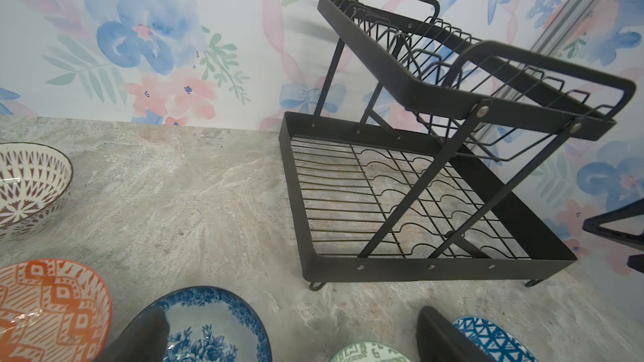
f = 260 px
How far forward, along the gripper's axis, is the red-orange patterned bowl at pixel (20, 327) from the tips of the jaws?
=> approx. 8cm
How far forward, along the gripper's axis, is the dish rack at pixel (383, 228) from the tips of the jaws?
=> approx. 14cm
How far forward, along the gripper's axis, is the blue-and-white bowl at pixel (217, 361) from the tips of the jaws?
=> approx. 8cm
Should the arm shift up or down, in the image from its camera, to be aimed at the blue-and-white bowl at pixel (217, 361)?
=> down
Gripper-to-red-orange patterned bowl at pixel (20, 327) alignment offset, please.
=> left: 22cm / down: 11cm
Could you tell me how far to the left or right the blue-and-white bowl at pixel (217, 361) is from the fingers?
=> left: 7cm
